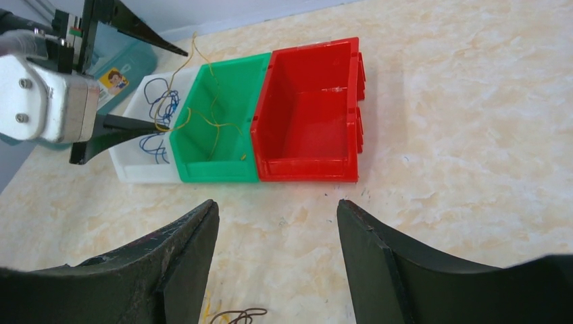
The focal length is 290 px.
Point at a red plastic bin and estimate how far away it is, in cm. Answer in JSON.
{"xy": [307, 119], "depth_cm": 42.6}
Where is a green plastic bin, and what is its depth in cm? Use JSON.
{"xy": [226, 165], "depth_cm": 37.3}
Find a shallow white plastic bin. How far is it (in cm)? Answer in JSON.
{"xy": [142, 168], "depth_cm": 42.9}
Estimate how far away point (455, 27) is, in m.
0.43
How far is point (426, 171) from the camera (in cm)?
32.8
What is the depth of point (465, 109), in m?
0.35
